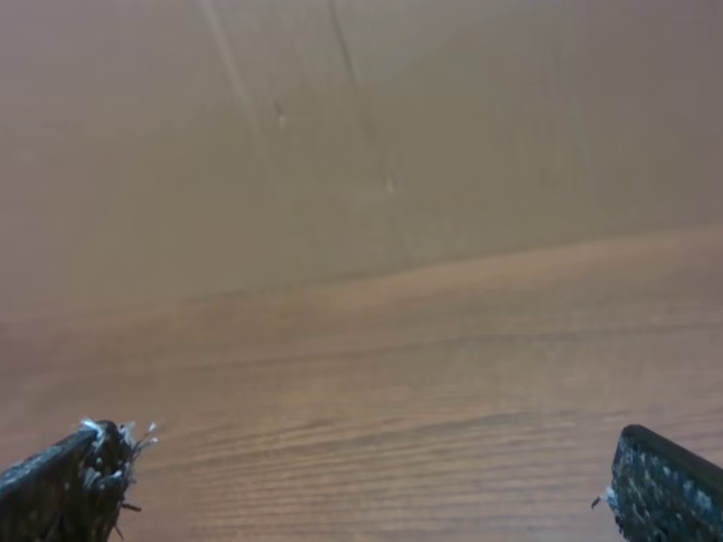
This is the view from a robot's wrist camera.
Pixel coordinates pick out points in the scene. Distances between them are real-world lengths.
Straight-line distance, pixel (380, 154) to pixel (62, 506): 526 millimeters.
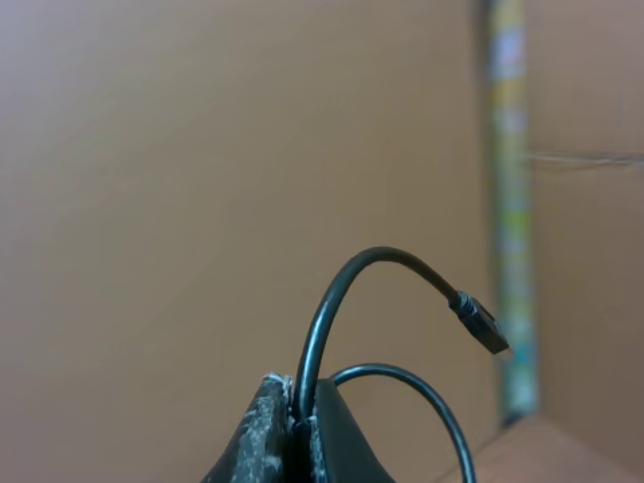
Straight-line distance, pixel (538, 171) to pixel (256, 337): 390 millimeters.
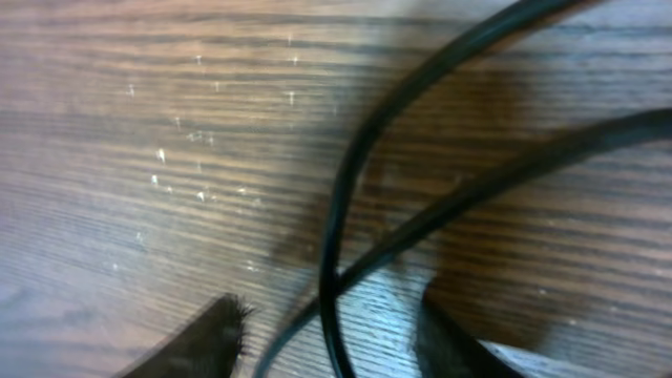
Straight-line distance, pixel (189, 195) to pixel (87, 33): 64 millimeters.
